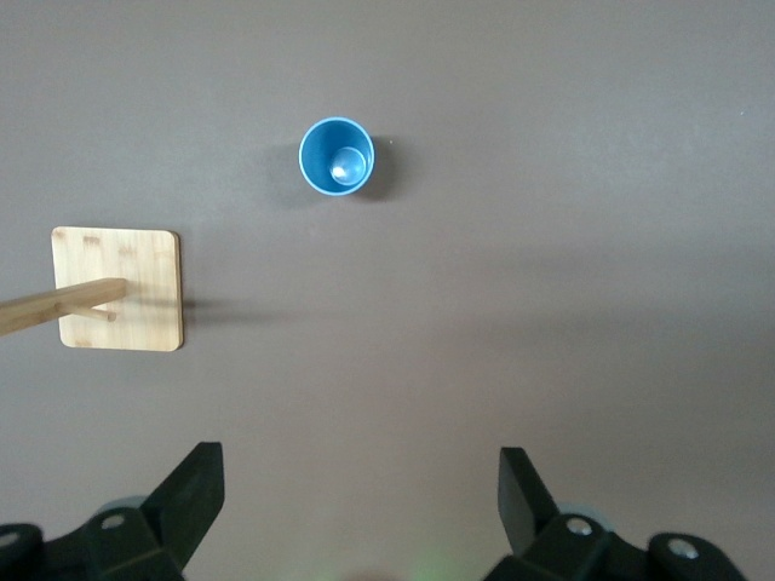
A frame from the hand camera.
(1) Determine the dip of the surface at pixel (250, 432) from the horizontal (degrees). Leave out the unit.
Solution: 0
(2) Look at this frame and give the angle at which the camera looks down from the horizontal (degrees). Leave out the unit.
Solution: 81
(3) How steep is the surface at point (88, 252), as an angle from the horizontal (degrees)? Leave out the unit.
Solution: 0
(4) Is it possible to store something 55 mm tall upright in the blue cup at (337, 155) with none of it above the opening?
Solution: yes
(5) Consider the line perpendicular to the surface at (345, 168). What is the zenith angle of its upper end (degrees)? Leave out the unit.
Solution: 4
